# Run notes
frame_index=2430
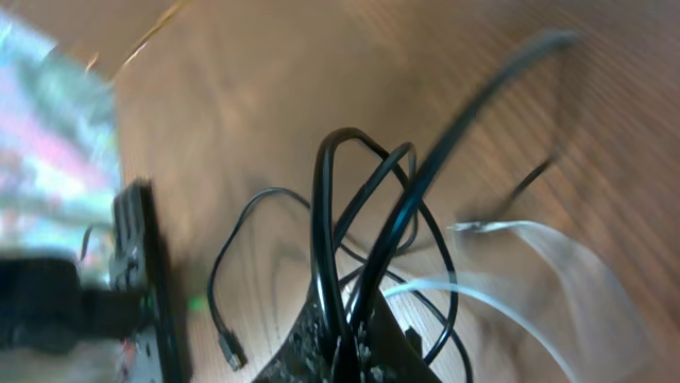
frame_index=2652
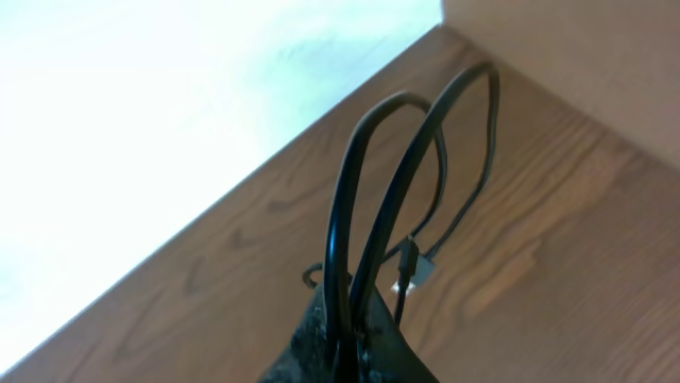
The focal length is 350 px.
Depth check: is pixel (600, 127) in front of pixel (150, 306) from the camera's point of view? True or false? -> true
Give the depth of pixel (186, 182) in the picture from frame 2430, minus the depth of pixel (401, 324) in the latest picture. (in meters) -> 0.095
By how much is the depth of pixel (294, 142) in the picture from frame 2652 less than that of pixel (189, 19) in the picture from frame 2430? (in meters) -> 0.109
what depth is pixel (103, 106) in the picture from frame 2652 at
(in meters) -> 0.360
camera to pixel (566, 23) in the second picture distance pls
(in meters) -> 0.372
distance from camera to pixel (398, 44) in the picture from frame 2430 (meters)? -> 0.387
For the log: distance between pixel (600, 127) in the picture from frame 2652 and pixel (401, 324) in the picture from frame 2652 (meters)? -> 0.337
